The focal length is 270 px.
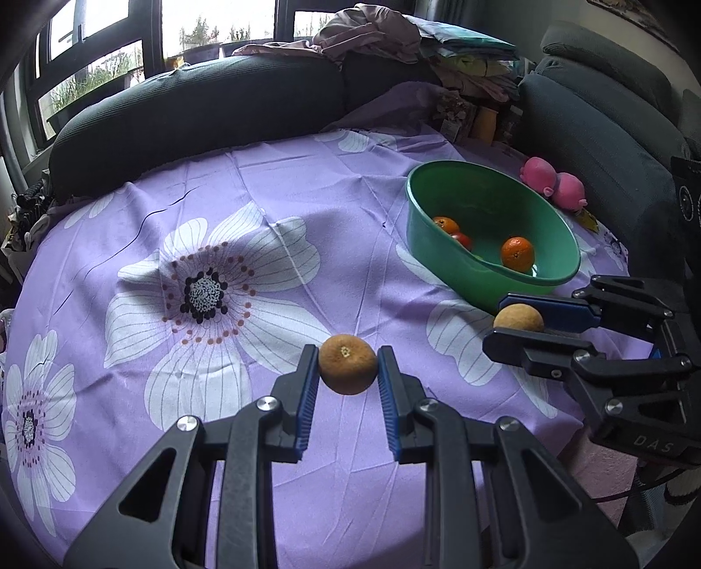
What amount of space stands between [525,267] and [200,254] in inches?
13.70

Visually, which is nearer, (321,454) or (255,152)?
(321,454)

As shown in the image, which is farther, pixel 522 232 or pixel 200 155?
pixel 200 155

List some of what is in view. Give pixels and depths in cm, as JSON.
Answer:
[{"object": "pale stem scar", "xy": [346, 352], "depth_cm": 10.8}]

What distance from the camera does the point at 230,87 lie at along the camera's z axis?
0.406 m

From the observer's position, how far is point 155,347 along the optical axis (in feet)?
0.605

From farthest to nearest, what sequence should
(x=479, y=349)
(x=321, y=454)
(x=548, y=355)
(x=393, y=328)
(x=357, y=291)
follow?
(x=357, y=291) > (x=393, y=328) > (x=479, y=349) > (x=321, y=454) > (x=548, y=355)

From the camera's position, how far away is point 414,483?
131mm

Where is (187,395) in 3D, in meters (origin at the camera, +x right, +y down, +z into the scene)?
(-0.129, 0.085, 0.170)

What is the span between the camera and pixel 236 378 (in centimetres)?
19.0

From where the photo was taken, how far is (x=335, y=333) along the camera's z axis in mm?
223

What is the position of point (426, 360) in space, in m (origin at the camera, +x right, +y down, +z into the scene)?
(0.058, 0.058, 0.201)

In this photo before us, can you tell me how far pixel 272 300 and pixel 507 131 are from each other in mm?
800

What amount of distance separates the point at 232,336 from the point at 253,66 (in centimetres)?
57.6

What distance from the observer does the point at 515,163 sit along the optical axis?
57.6 cm

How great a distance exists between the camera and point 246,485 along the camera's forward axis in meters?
0.046

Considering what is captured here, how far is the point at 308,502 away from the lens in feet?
0.407

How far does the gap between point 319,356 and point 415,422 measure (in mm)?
51
